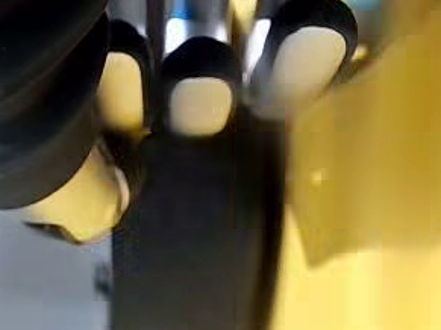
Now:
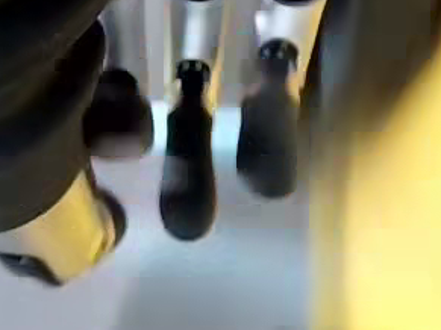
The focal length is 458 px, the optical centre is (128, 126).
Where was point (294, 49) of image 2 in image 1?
moved
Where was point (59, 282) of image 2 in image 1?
on the gripper
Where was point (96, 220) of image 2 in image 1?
on the gripper
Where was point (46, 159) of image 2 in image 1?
on the gripper
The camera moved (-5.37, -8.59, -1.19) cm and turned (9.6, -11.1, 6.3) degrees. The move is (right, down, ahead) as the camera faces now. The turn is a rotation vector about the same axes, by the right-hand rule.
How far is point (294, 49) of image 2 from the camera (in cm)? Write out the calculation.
Match in image 1: it moved, so can't triangulate
Depth by eye ≈ 12.2 cm
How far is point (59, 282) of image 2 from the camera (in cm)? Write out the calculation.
Match in image 1: it moves with the camera, so can't triangulate
Depth by eye ≈ 10.9 cm
